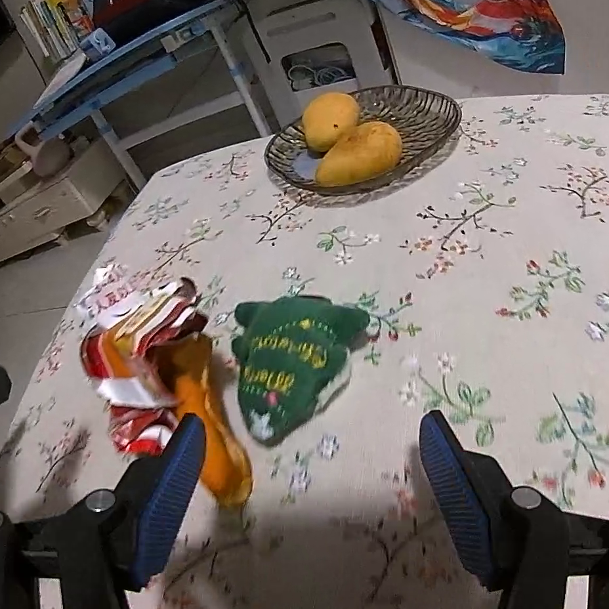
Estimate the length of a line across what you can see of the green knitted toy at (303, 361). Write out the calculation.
Real span ≈ 5.2 cm
Edge pixels: (296, 297), (310, 417)
Span in pixels = √((310 − 296)² + (417 − 297)²) = 121 px
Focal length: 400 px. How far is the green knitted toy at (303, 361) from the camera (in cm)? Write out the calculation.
Depth = focal length × real span ÷ span in pixels = 400 × 5.2 ÷ 121 = 17.2 cm
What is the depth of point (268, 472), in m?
0.157
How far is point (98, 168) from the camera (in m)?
1.309
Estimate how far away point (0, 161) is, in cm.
128.1
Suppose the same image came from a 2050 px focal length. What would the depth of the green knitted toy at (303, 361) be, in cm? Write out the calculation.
Depth = focal length × real span ÷ span in pixels = 2050 × 5.2 ÷ 121 = 88.1 cm
